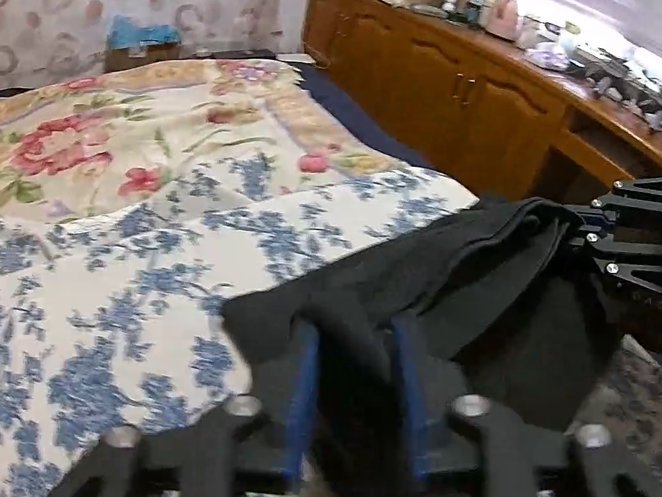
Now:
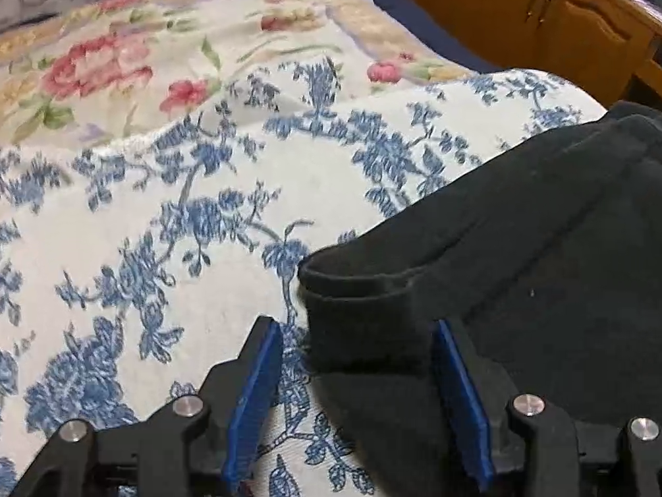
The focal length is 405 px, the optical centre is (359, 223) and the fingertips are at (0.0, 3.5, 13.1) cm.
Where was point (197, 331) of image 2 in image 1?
[160, 345]
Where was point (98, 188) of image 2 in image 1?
[94, 258]
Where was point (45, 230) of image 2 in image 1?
[59, 282]
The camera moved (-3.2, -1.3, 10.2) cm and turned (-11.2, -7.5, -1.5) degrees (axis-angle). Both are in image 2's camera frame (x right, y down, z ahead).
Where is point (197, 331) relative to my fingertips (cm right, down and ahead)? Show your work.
In image 1: (160, 345)
Lens distortion: too large to triangulate
Estimated depth ≈ 13.3 cm
Right of the camera ≈ -5.8 cm
Down from the camera ≈ 3.9 cm
From the fingertips = (right, down, depth) - fingertips = (-5.8, 3.9, 13.3) - (0.0, 3.5, 13.1) = (-5.8, 0.4, 0.2) cm
Between the fingers? no
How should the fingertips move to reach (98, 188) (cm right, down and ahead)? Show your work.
In image 1: (94, 258)
Lens distortion: too large to triangulate
Estimated depth ≈ 16.0 cm
Right of the camera ≈ -12.2 cm
Down from the camera ≈ -1.6 cm
From the fingertips = (right, down, depth) - fingertips = (-12.2, -1.6, 16.0) - (0.0, 3.5, 13.1) = (-12.2, -5.1, 2.9) cm
Between the fingers? no
